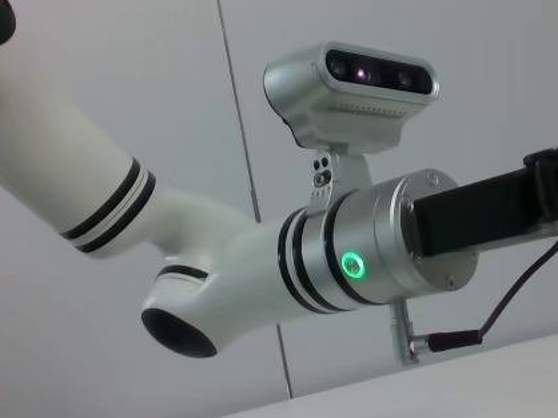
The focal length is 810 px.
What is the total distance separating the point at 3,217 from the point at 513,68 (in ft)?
1.780

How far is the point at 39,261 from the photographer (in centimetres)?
79.2

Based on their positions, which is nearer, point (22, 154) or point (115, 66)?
point (22, 154)

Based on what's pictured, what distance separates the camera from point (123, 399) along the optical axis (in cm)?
80.0

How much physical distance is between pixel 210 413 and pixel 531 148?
1.440 ft

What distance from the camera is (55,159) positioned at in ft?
1.429

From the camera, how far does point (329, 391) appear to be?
81.0 cm

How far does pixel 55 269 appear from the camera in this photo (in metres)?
0.794

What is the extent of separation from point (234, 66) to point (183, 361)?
299 mm

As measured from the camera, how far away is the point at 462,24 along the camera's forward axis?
0.855m

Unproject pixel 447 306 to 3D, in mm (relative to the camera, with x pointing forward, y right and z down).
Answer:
(860, 181, 105)

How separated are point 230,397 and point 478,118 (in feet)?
1.280

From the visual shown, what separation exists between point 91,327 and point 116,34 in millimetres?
287

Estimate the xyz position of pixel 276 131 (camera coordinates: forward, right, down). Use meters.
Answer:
(0.827, -0.002, -0.079)

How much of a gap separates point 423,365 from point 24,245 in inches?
16.30

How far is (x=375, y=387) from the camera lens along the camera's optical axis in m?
0.786

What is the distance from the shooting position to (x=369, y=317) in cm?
84.5

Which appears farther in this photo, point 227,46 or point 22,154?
point 227,46

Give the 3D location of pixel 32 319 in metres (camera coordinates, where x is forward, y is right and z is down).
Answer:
(0.790, -0.231, 0.104)

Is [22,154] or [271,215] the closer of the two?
[22,154]

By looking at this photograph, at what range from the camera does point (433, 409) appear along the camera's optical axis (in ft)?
2.243
